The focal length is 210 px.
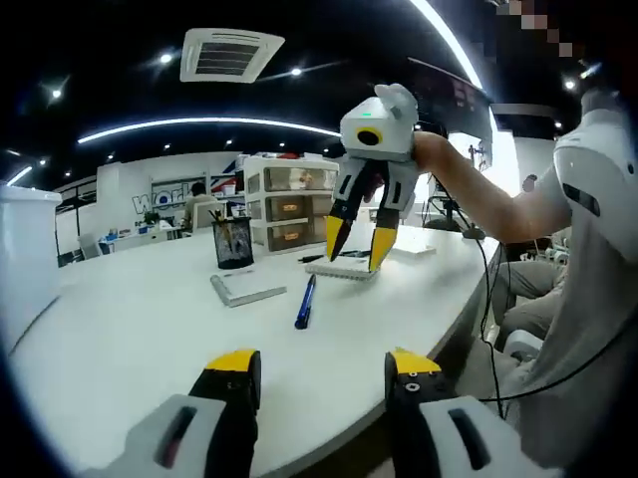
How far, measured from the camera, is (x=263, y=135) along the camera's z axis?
15.418ft

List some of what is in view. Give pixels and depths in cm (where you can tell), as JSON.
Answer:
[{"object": "tall white bin", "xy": [25, 250]}, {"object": "blue pen", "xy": [305, 301], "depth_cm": 23.4}, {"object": "white desk", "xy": [129, 339]}, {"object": "white notepad", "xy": [344, 267], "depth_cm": 33.3}, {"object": "black mesh pen holder", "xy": [233, 242]}]

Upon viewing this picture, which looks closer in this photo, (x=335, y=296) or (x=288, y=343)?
(x=288, y=343)

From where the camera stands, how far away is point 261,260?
1.475 feet

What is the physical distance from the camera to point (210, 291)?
283mm

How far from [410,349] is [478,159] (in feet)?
7.232

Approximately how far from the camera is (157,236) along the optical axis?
7.020 feet

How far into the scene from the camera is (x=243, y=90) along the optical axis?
2.440 meters

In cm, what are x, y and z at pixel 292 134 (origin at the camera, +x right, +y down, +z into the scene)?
(-81.0, -305.7, 488.4)

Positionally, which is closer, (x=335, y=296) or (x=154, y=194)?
(x=335, y=296)

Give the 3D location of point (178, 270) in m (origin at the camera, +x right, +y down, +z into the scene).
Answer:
(-0.324, 0.043, 0.391)

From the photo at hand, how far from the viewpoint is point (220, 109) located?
2.797 m

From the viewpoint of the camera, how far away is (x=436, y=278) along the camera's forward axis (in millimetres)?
297

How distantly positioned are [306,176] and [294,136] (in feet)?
17.735

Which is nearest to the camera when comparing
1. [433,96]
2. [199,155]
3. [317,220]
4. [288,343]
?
[288,343]

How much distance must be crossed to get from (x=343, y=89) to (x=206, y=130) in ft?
10.303

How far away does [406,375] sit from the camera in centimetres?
8.1

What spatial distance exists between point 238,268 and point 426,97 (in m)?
1.024
